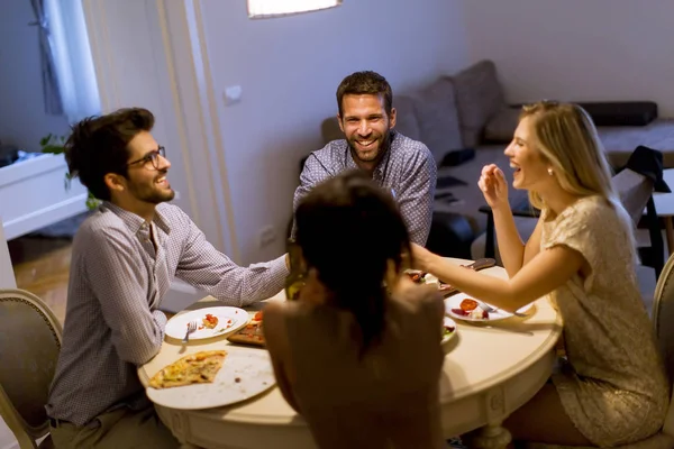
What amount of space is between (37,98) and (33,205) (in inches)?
49.1

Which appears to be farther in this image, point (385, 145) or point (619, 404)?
point (385, 145)

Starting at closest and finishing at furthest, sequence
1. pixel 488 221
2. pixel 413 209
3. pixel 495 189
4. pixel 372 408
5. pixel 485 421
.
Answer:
pixel 372 408 < pixel 485 421 < pixel 495 189 < pixel 413 209 < pixel 488 221

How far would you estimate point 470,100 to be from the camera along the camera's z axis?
5.74 m

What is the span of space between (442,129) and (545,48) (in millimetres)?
1470

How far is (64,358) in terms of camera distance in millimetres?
2303

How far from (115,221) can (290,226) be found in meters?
2.31

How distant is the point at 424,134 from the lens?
5.09 meters

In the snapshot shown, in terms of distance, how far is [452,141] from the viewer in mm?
5445

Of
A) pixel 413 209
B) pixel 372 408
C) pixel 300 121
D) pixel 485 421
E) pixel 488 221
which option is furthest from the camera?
pixel 300 121

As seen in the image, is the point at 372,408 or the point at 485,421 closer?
the point at 372,408

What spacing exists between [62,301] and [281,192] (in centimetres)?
151

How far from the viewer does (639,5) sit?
5.80 metres

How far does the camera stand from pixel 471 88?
19.0ft

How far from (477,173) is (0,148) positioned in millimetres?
3486

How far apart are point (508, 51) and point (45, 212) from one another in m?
3.58

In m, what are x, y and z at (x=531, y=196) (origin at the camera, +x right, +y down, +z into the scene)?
(0.54, -0.08, 2.35)

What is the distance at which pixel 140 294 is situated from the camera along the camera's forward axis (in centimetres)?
223

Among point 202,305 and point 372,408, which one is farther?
point 202,305

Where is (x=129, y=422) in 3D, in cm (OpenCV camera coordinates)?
(-56, 54, 228)

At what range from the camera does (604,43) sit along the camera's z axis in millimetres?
6004

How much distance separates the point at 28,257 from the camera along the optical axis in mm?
5848

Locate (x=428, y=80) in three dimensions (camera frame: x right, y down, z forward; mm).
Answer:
(646, -1018, 5953)
